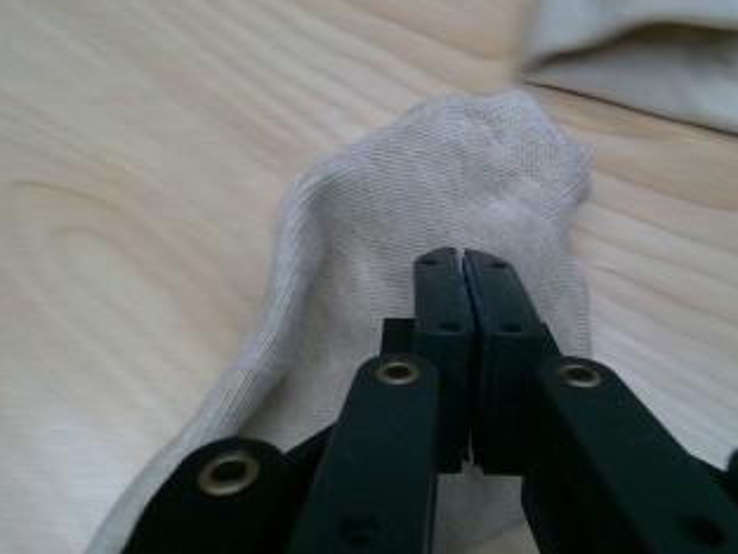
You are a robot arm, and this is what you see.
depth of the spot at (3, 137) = 14.7 centimetres
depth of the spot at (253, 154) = 14.0 centimetres
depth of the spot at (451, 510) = 8.2 centimetres
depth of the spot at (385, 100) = 14.7 centimetres
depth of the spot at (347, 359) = 9.8 centimetres
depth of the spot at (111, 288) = 12.4 centimetres
